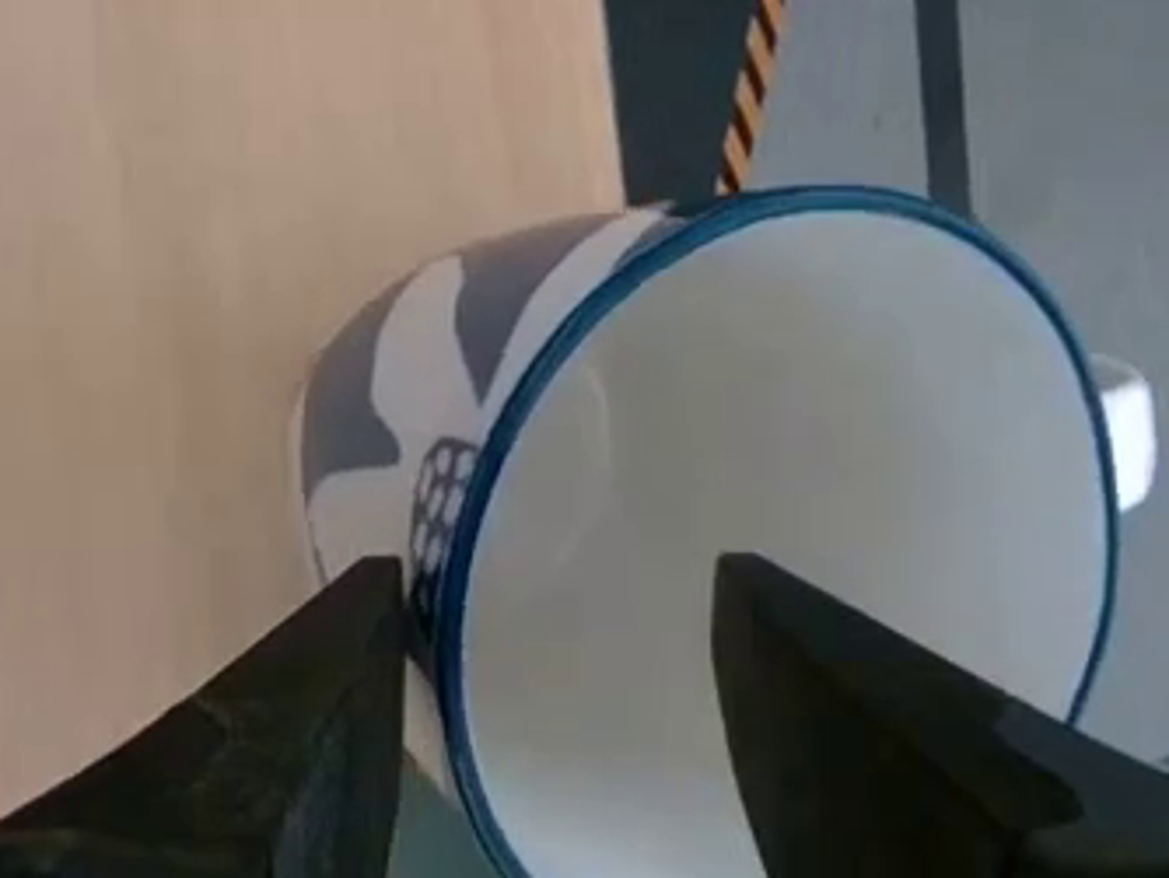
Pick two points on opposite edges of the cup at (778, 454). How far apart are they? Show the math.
Physical size ≈ 8.3 cm
Opposite edges: (438, 782), (1000, 241)
Size in pixels = √((1000 − 438)² + (782 − 241)²) = 780 px
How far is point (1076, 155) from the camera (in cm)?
157.7
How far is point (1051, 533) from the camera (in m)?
0.132
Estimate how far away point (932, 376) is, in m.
0.134
